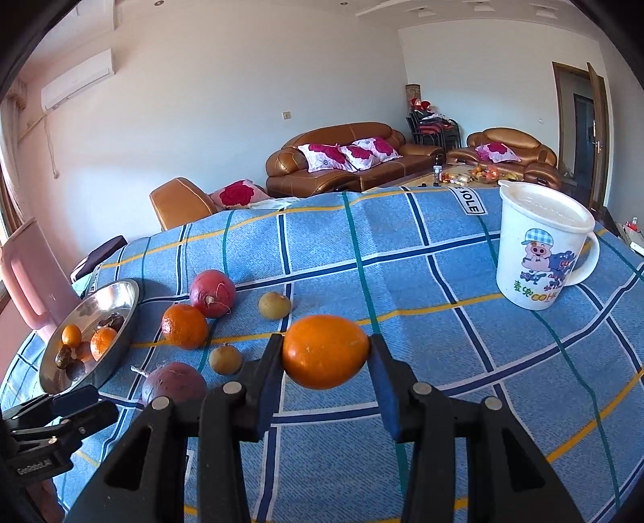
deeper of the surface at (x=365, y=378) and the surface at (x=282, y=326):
the surface at (x=282, y=326)
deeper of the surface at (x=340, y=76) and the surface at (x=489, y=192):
the surface at (x=340, y=76)
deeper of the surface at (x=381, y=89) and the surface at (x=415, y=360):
the surface at (x=381, y=89)
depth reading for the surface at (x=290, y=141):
241 centimeters
